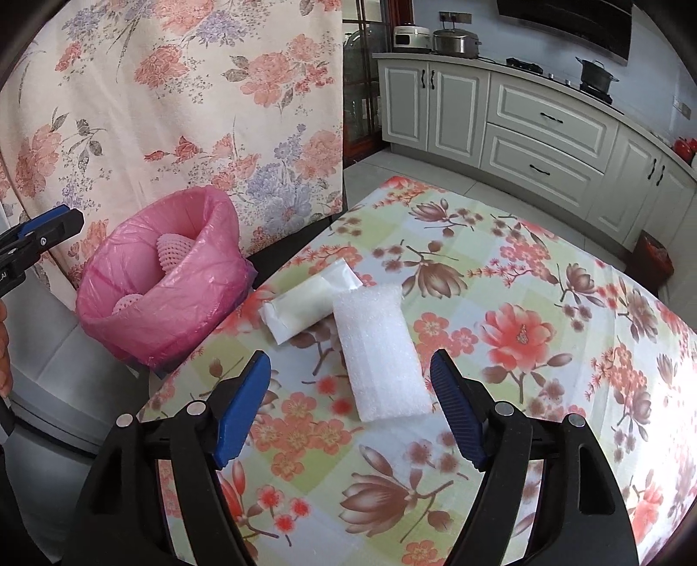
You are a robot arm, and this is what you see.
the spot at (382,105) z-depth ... 154 cm
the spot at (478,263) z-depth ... 27 cm
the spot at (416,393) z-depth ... 17 cm
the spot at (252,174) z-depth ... 45 cm
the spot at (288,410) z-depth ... 20 cm
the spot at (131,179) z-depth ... 29 cm
